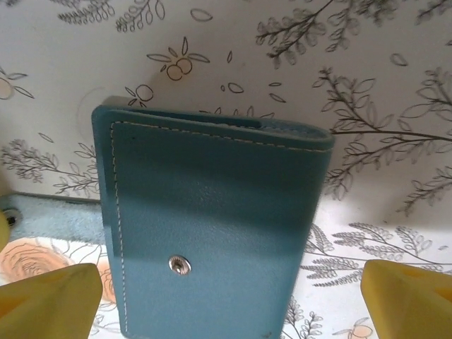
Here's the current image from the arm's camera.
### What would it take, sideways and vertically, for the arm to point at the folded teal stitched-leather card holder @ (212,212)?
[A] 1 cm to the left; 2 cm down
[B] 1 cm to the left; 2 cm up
[B] 1 cm to the left; 2 cm up

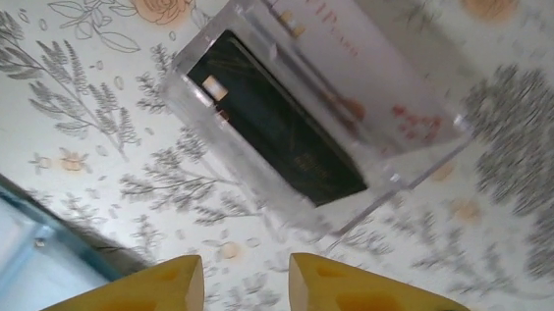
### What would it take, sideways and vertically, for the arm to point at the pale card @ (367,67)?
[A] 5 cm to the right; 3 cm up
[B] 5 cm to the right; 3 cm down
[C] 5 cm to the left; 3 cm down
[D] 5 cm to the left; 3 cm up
[A] 5 cm to the right; 3 cm up

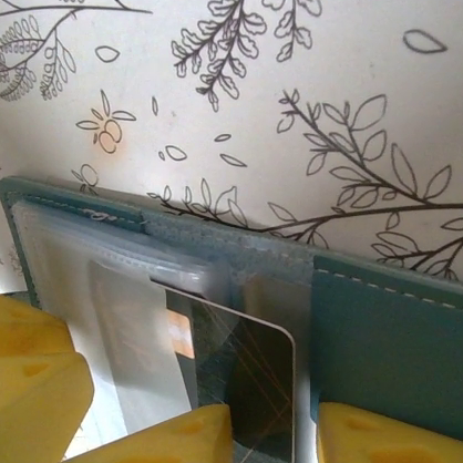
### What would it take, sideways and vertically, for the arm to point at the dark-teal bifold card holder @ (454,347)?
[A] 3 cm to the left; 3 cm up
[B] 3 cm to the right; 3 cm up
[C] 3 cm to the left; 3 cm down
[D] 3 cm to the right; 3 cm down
[B] 3 cm to the right; 3 cm up

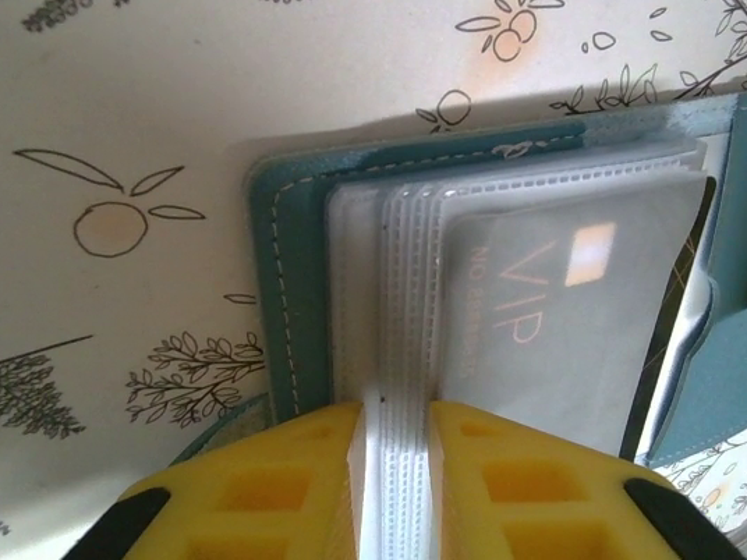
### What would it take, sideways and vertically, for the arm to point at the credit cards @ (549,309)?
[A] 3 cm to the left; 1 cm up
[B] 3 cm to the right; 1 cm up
[B] 3 cm to the right; 1 cm up

